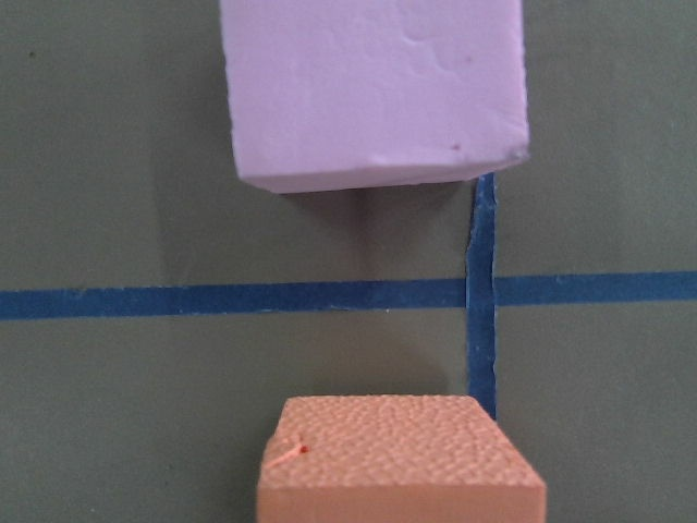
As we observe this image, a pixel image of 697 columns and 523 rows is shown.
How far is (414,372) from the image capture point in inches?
6.70

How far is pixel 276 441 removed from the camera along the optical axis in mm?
121

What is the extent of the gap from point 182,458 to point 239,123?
0.397 feet

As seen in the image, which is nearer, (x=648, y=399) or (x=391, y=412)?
(x=391, y=412)

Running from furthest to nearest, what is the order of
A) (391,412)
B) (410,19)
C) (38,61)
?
(38,61), (391,412), (410,19)

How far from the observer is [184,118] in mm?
163

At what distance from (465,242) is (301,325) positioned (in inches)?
2.40

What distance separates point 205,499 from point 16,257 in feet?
0.336

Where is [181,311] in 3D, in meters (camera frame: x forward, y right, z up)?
(0.168, -0.056, -0.015)

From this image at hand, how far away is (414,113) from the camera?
0.105 meters

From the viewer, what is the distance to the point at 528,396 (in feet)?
0.561

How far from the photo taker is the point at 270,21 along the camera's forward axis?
104 millimetres

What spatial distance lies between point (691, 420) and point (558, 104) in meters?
0.116

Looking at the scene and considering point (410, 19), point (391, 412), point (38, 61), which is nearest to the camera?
point (410, 19)

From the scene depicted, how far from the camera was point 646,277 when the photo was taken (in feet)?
0.552

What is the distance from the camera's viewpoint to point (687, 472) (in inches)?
6.83

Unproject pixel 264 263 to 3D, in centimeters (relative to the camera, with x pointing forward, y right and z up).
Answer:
(16.7, -2.8, 0.0)

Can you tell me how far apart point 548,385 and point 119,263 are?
14.9 cm

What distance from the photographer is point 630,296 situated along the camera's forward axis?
0.169 metres

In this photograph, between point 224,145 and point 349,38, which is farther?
point 224,145

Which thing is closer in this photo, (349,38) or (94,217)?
(349,38)

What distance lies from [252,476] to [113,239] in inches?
3.62

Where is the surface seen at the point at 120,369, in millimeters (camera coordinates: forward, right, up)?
(169, -76, -35)
